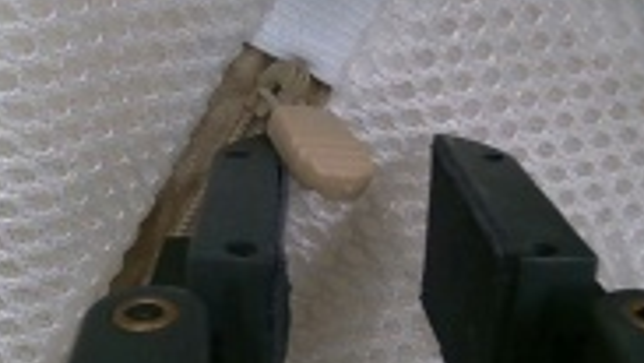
Say how much deeper the spot at 395,318 sits than the spot at 177,266. 50mm
Estimate depth: the spot at 438,325. 107mm
What's the depth of the spot at 438,322 in this frame? 107mm
Distance between the spot at 223,192 and the spot at 452,318 please 34mm
At what distance from the camera does the spot at 272,192 appear? 96mm
distance from camera to the spot at 223,192? 95mm
Guess how far the spot at 452,318 is from the lens. 99mm
